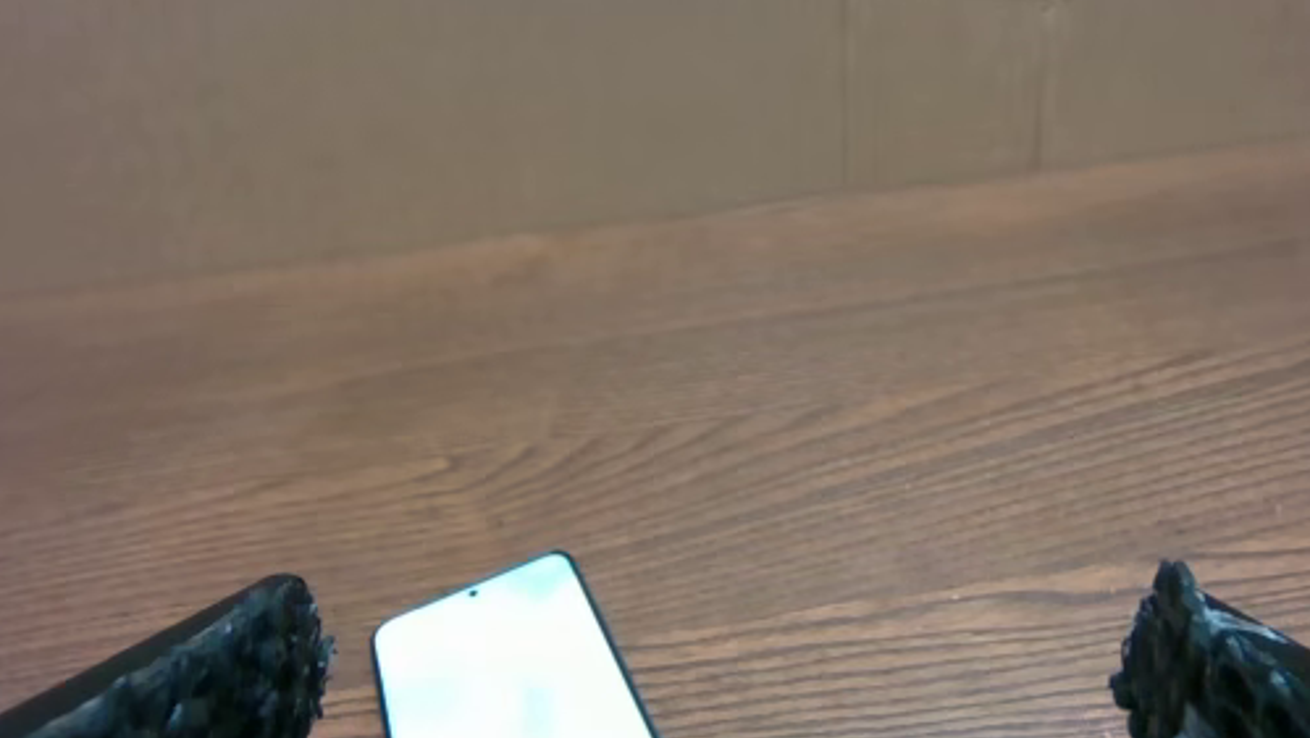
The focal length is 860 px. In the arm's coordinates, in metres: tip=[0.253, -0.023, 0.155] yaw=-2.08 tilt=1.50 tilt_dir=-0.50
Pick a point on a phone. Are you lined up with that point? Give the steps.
Phone: at (513, 705)
Where the gripper would land, going straight down: below the picture
Gap right in the picture ~ -0.081 m
Gap up in the picture ~ 0.106 m
Picture right, in the arm's axes = (cos(yaw), sin(yaw)) = (cos(-2.08), sin(-2.08)) = (-0.487, -0.873)
Picture up, in the arm's axes = (-sin(yaw), cos(yaw)) = (0.873, -0.487)
Move = gap right * picture right + gap up * picture up = -0.081 * (-0.487, -0.873) + 0.106 * (0.873, -0.487) = (0.132, 0.019) m
Goal = tip + move = (0.253, -0.023) + (0.132, 0.019) = (0.385, -0.004) m
Length of the move = sqrt(0.132**2 + 0.019**2) = 0.133 m
Lined up (within 0.02 m)? 0.133 >= 0.02, so no
